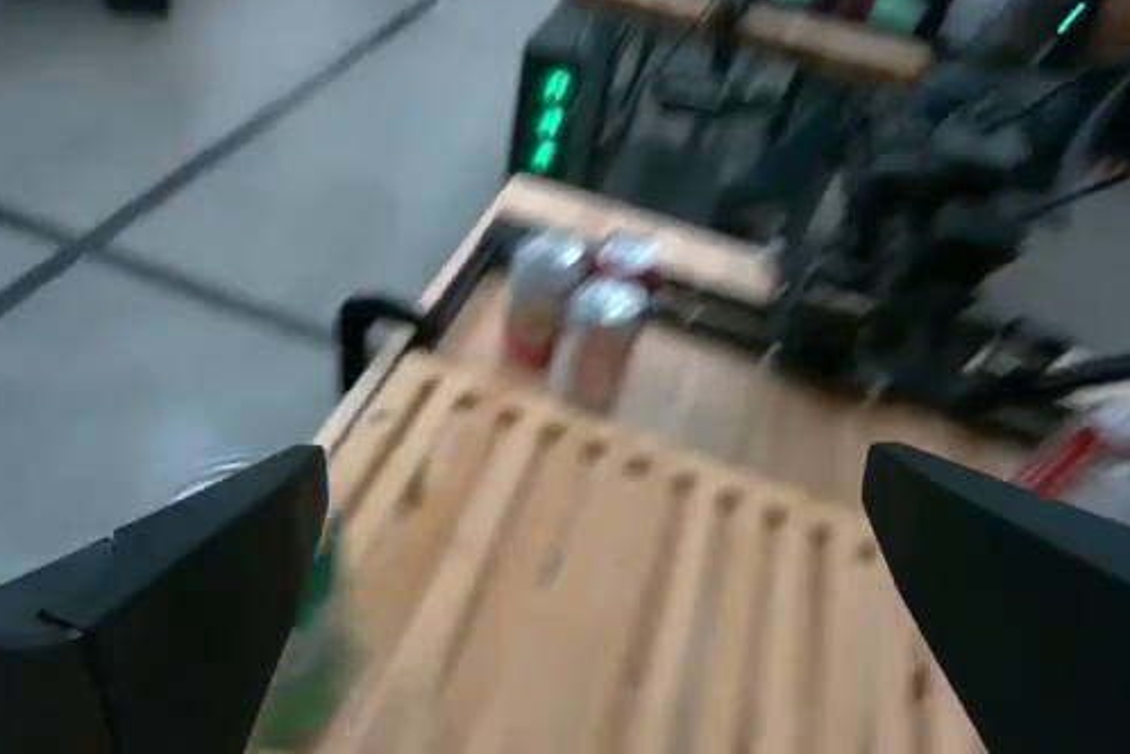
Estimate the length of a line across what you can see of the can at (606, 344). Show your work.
True size ≈ 6.1 cm
Edge pixels: (563, 330), (632, 353)
Apparent size = √((632 - 563)² + (353 - 330)²) = 73 px
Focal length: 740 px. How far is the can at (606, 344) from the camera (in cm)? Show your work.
Distance = focal length · true size / apparent size = 740 · 6.1 / 73 = 61.8 cm
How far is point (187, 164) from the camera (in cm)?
236.1
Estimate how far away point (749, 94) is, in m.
2.734
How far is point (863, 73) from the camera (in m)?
1.530
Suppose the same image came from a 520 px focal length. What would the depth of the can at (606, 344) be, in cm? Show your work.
Distance = focal length · true size / apparent size = 520 · 6.1 / 73 = 43.5 cm
